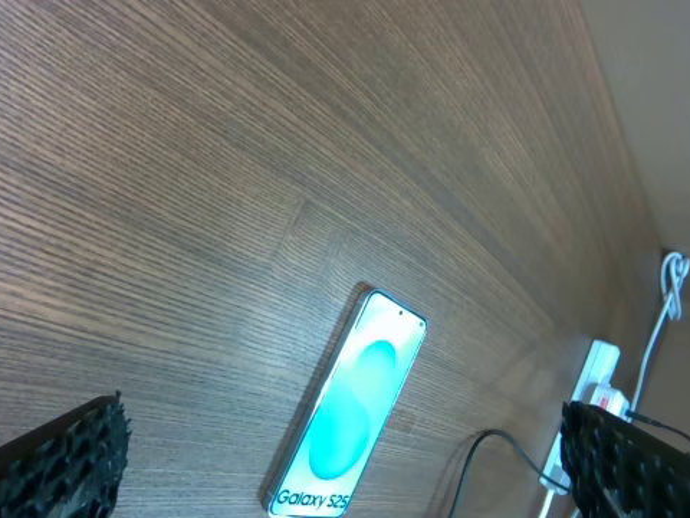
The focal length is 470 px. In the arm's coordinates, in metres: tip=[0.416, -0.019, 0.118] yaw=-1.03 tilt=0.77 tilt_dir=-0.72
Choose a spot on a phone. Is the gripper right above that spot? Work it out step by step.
Phone: at (315, 481)
Going straight down, the gripper lands at: (130, 282)
Offset right in the picture: about 0.093 m
Offset up in the picture: about -0.144 m
Picture right, in the arm's axes = (cos(yaw), sin(yaw)) = (cos(-1.03), sin(-1.03)) = (0.515, -0.857)
Picture up, in the arm's axes = (-sin(yaw), cos(yaw)) = (0.857, 0.515)
Move = offset right * picture right + offset up * picture up = 0.093 * (0.515, -0.857) + (-0.144) * (0.857, 0.515) = (-0.076, -0.154) m
Goal = tip + move = (0.416, -0.019) + (-0.076, -0.154) = (0.340, -0.173) m
Distance to move = sqrt((-0.076)^2 + (-0.154)^2) = 0.172 m
Lined up (within 0.02 m)? 0.172 >= 0.02, so no
